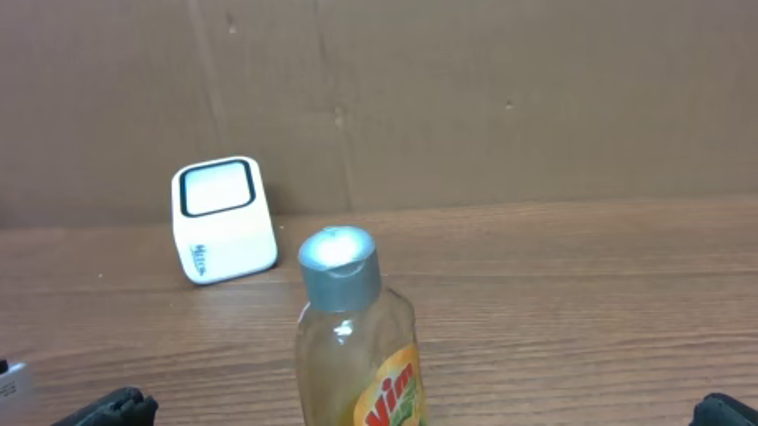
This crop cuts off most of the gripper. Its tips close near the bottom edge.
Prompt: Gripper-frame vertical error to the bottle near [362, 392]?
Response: Go 84 millimeters down.

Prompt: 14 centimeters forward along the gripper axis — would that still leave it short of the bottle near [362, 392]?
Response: no

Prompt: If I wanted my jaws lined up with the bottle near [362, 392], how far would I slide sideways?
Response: About 31 millimeters to the left.

